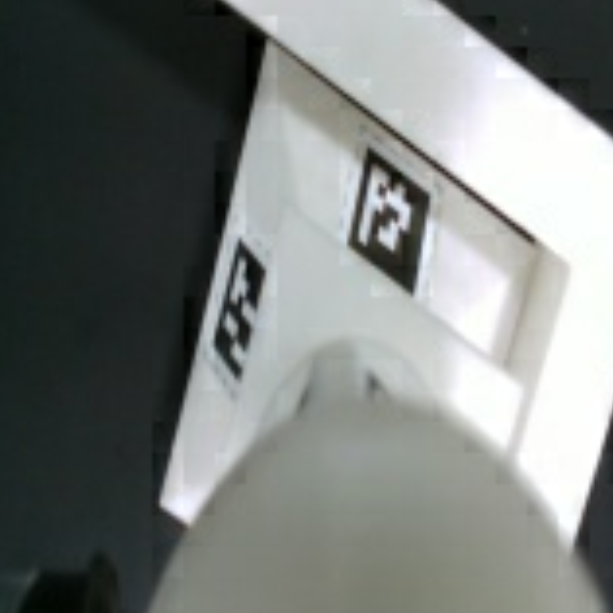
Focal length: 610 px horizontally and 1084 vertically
[request] If I'm looking through this camera, how far away is pixel column 44, row 513?
[reply] 8.0 inches.
[request] what is distance of pixel column 486, row 212 to the camera
[reply] 6.9 inches.
[request] Could you work out the distance between pixel column 107, row 404 and pixel column 486, row 212?
[reply] 4.8 inches.
[request] Pixel column 560, row 236 — depth?
[reply] 6.3 inches.
[request] Estimate how far from the lens pixel column 72, row 423 is.
[reply] 7.9 inches.
[request] Let me know whether pixel column 521, row 439 is farther from the camera than 15 inches.
[reply] No.
[request] How far is pixel column 560, row 236 away from pixel column 591, row 40?
[reply] 1.7 inches.
[request] So is pixel column 107, row 404 further from the camera than 12 inches, would you say?
[reply] No.
